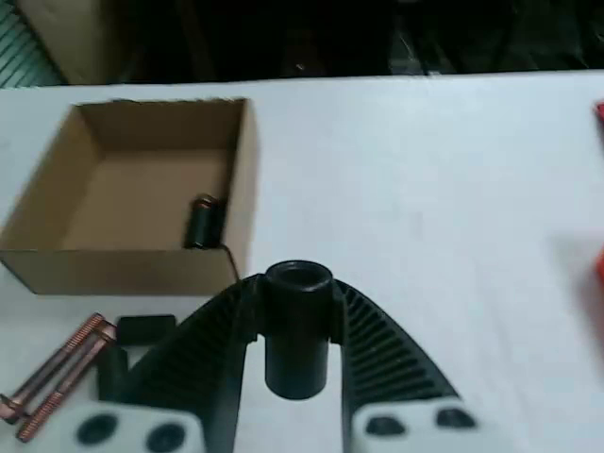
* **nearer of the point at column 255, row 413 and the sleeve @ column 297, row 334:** sleeve @ column 297, row 334
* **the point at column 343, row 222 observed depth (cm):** 30.9
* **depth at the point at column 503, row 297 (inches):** 10.5
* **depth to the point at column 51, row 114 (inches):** 17.1
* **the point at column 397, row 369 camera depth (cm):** 9.2
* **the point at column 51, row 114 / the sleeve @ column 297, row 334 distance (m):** 0.430
